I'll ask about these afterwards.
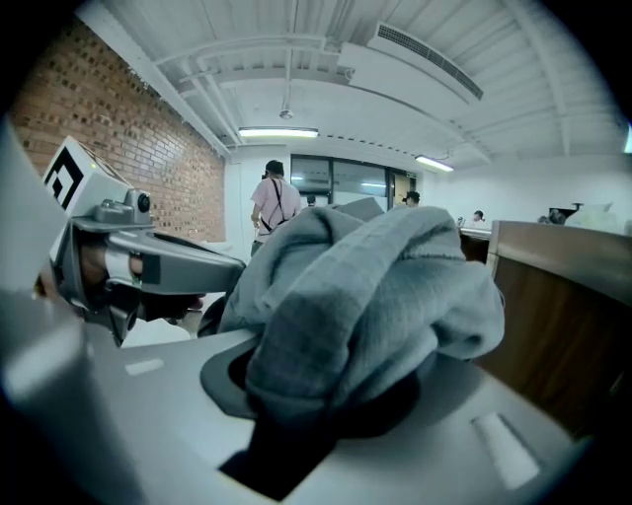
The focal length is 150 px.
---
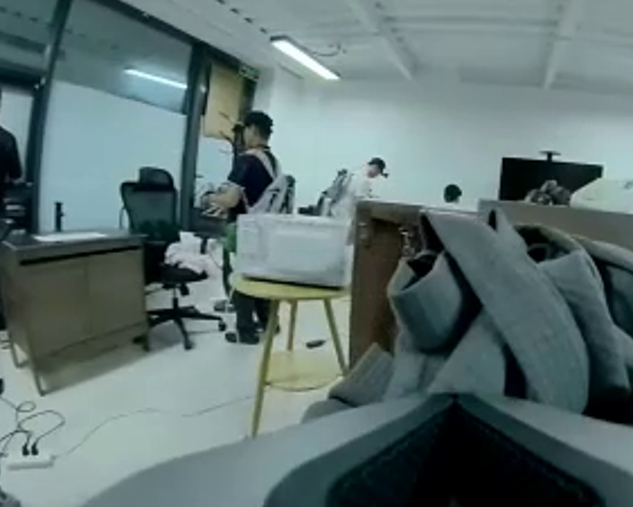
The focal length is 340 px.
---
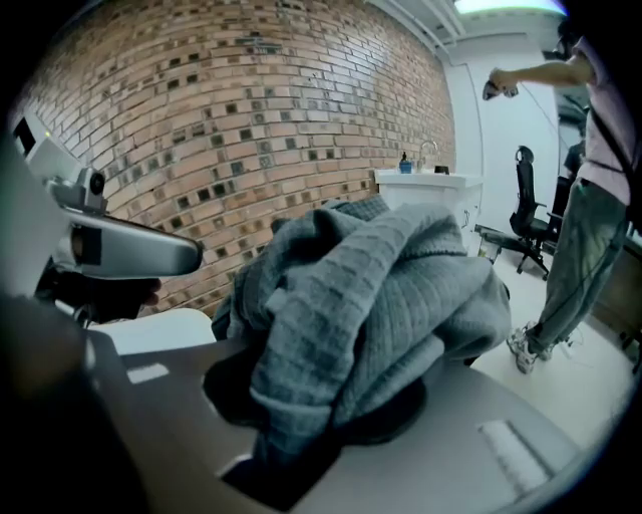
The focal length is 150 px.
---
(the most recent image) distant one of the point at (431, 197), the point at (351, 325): the point at (431, 197)
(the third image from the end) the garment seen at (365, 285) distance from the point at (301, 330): 36 millimeters
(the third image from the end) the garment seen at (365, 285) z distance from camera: 65 millimeters
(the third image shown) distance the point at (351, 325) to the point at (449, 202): 1403 millimeters
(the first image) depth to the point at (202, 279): 109 millimeters
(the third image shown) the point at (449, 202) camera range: 934 millimeters
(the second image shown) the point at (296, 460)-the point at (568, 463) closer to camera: the point at (568, 463)
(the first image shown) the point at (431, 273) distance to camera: 72 millimeters
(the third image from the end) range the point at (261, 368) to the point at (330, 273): 62 millimeters
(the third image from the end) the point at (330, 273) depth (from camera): 69 millimeters
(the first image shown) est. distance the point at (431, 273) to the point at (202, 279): 168 millimeters
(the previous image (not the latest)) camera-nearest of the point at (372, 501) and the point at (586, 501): the point at (586, 501)
